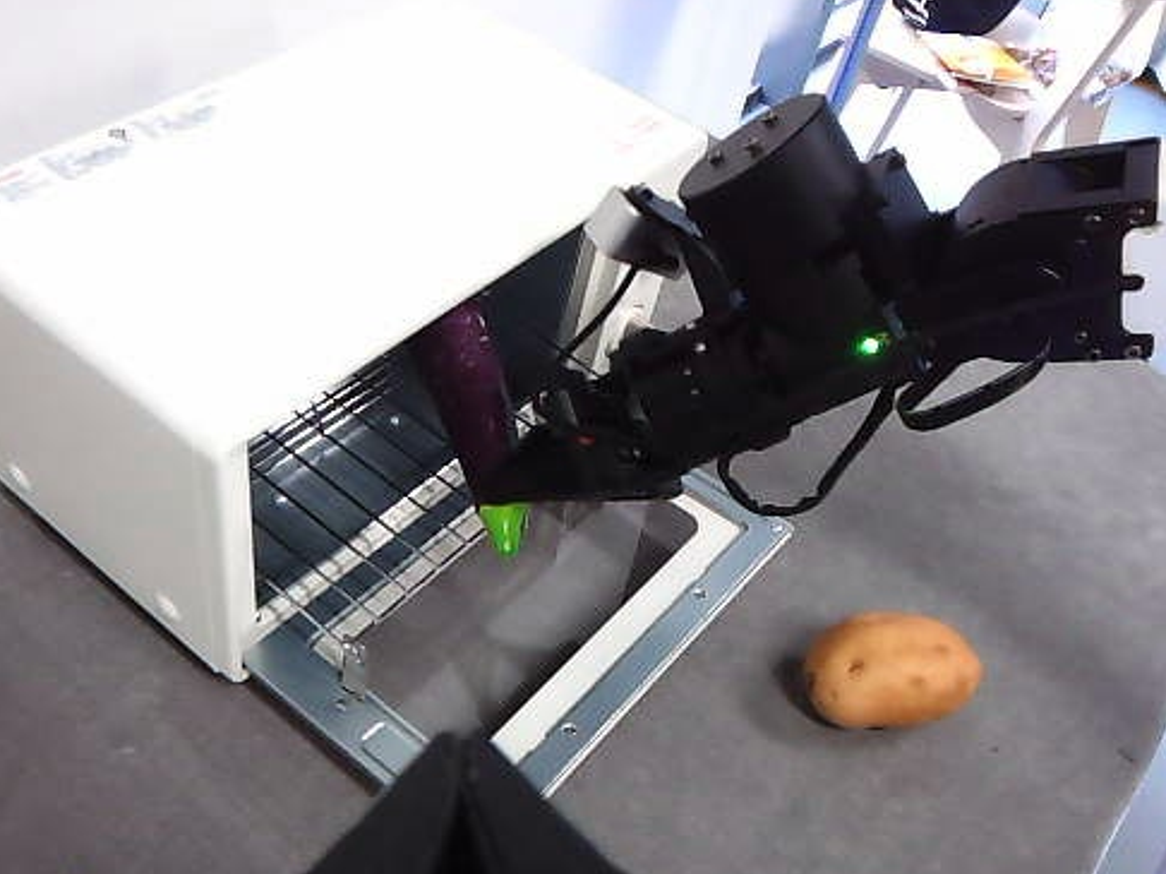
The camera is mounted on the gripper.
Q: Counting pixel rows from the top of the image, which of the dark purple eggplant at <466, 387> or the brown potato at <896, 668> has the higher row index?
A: The brown potato.
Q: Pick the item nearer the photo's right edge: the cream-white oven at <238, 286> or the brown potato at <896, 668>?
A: The brown potato.
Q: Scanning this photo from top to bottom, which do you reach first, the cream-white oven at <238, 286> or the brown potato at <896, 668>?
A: The cream-white oven.
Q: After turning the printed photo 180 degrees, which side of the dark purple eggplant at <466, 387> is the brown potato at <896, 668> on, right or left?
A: Left.
